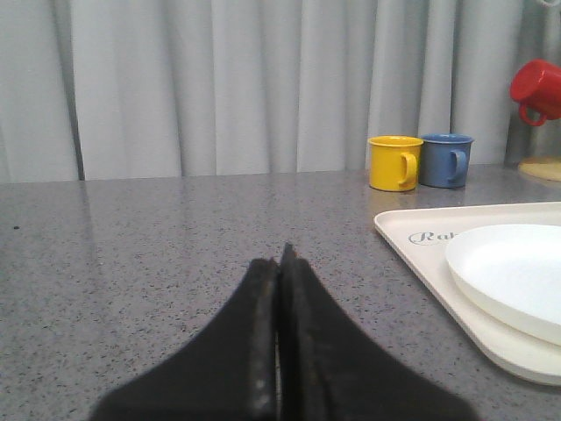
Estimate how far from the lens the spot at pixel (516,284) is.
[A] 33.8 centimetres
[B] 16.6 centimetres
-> A
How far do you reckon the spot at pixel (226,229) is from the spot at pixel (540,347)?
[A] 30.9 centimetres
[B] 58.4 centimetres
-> A
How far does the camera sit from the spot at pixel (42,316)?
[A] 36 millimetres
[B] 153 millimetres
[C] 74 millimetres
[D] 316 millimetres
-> D
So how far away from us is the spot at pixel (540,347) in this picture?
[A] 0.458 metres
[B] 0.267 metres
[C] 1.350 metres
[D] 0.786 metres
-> B
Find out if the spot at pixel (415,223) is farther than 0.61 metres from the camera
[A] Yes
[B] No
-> B
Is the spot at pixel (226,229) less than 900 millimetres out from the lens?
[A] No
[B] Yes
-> B
